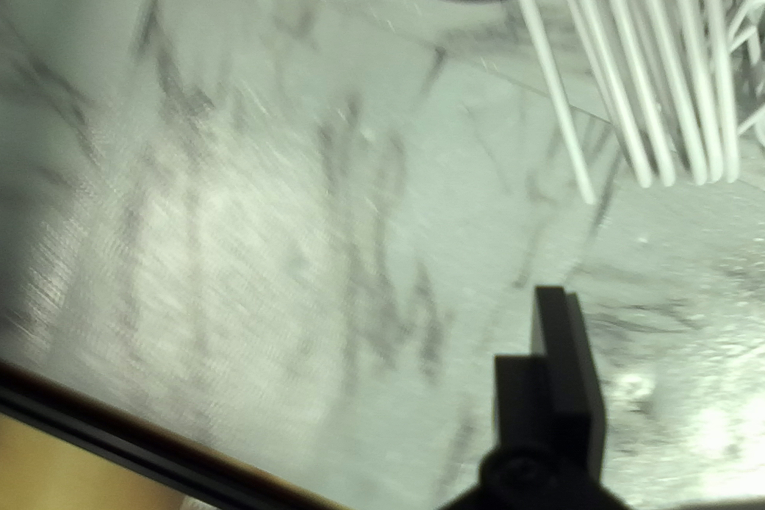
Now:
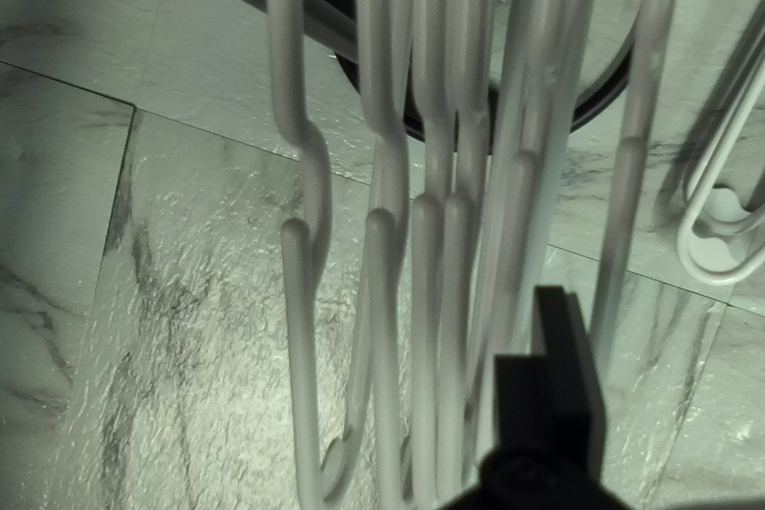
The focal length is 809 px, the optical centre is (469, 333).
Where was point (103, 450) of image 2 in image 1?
[120, 225]
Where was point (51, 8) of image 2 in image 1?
out of view
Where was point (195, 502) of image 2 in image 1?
[199, 273]
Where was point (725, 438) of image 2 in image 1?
[628, 242]
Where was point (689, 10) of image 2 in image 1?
out of view
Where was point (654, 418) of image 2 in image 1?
[575, 223]
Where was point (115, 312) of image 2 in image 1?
[137, 106]
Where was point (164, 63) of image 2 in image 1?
out of view
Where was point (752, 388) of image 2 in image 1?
[652, 203]
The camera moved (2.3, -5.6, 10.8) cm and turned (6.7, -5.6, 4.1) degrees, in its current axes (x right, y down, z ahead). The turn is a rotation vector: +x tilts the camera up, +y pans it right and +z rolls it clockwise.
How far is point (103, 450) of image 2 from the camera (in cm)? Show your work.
In image 1: (120, 225)
Lens distortion: small
Without the rotation = (120, 225) rotated by (-6.7, 5.6, -4.1) degrees = (209, 344)
Disparity in x = 209 − 103 = 106 px
Pixels from centre = 209 − 469 = -260 px
Depth = (focal length × move right − pixels from centre × move ahead) / disparity = (809 × 2.3 − (-260) × 10.8) / 106 = (1860.7 − (-2808)) / 106 = 4668.7 / 106 = 44.0 cm
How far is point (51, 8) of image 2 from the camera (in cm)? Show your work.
In image 1: out of view, so can't triangulate
Depth by eye ≈ 40.6 cm
